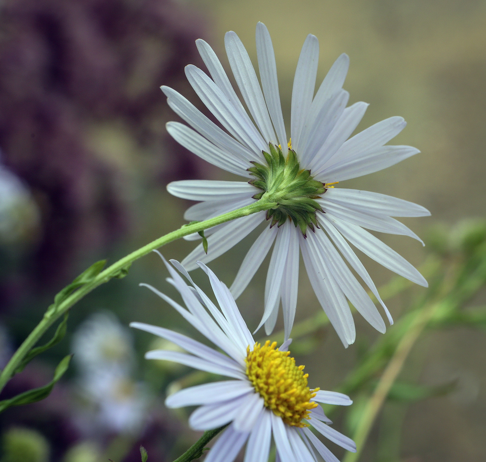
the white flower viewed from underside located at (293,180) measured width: 3.6 cm
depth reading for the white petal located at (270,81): 7.2 cm
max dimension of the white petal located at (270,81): 1.5 cm
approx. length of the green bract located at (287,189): 1.0 cm
